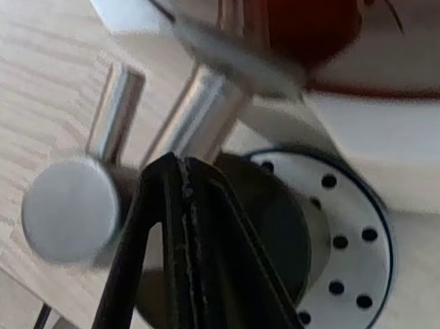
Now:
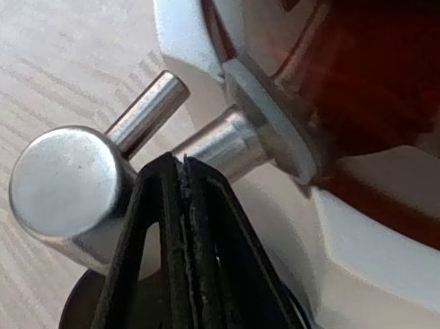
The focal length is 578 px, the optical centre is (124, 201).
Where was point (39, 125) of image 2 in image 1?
[48, 85]
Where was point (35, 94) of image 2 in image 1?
[38, 55]
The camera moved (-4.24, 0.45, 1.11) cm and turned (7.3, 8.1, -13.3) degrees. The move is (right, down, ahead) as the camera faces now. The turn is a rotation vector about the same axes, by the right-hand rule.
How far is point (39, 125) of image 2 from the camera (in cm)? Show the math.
In image 1: (48, 85)
Lens distortion: small
Corrected for the turn = (48, 85) rotated by (-7.3, -8.1, 13.3) degrees = (-14, 134)
Disparity in x = -14 - 39 = -53 px
Pixels from centre = -14 - 124 = -138 px
Depth = (focal length × move right - pixels from centre × move ahead) / disparity = (578 × (-4.24) - (-138) × 1.11) / (-53) = (-2450.72 - (-153.18)) / (-53) = -2297.54 / (-53) = 43.3 cm
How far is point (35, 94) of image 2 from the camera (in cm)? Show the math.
In image 1: (38, 55)
Lens distortion: small
Corrected for the turn = (38, 55) rotated by (-7.3, -8.1, 13.3) degrees = (-16, 103)
Disparity in x = -16 - 35 = -51 px
Pixels from centre = -16 - 124 = -140 px
Depth = (focal length × move right - pixels from centre × move ahead) / disparity = (578 × (-4.24) - (-140) × 1.11) / (-51) = (-2450.72 - (-155.4)) / (-51) = -2295.32 / (-51) = 45.0 cm
